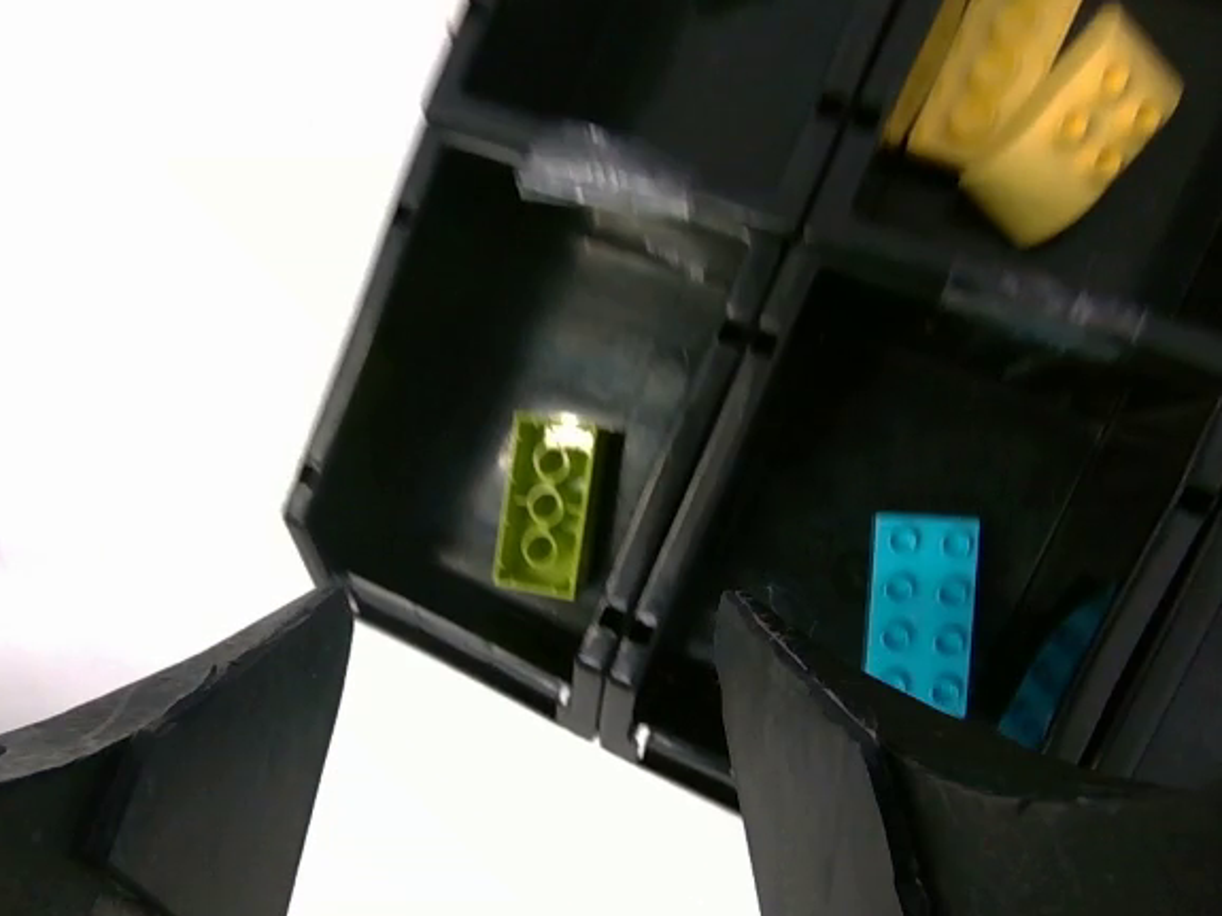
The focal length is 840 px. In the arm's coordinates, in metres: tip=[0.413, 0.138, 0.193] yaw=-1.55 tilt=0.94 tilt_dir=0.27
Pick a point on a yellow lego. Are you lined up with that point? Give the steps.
Yellow lego: pixel (1110, 94)
Where the gripper would land if lowered straight down: (652, 578)
Error right in the picture ≈ 0.129 m
Error up in the picture ≈ 0.145 m
Picture right, in the arm's axes = (cos(yaw), sin(yaw)) = (cos(-1.55), sin(-1.55)) = (0.021, -1.000)
Picture up, in the arm's axes = (-sin(yaw), cos(yaw)) = (1.000, 0.021)
Move = error right × picture right + error up × picture up = 0.129 × (0.021, -1.000) + 0.145 × (1.000, 0.021) = (0.148, -0.126) m
Target = tip + move = (0.413, 0.138) + (0.148, -0.126) = (0.561, 0.012) m
Distance to move = √(0.148² + (-0.126)²) = 0.194 m
Lined up (within 0.02 m)? 0.194 ≥ 0.02, so no
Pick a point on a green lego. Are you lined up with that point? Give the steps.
Green lego: pixel (553, 447)
Where the gripper would land if lowered straight down: (652, 578)
Error right in the picture ≈ -0.048 m
Error up in the picture ≈ 0.044 m
Picture right, in the arm's axes = (cos(yaw), sin(yaw)) = (cos(-1.55), sin(-1.55)) = (0.021, -1.000)
Picture up, in the arm's axes = (-sin(yaw), cos(yaw)) = (1.000, 0.021)
Move = error right × picture right + error up × picture up = -0.048 × (0.021, -1.000) + 0.044 × (1.000, 0.021) = (0.043, 0.049) m
Target = tip + move = (0.413, 0.138) + (0.043, 0.049) = (0.456, 0.187) m
Distance to move = √(0.043² + 0.049²) = 0.065 m
Lined up (within 0.02 m)? 0.065 ≥ 0.02, so no
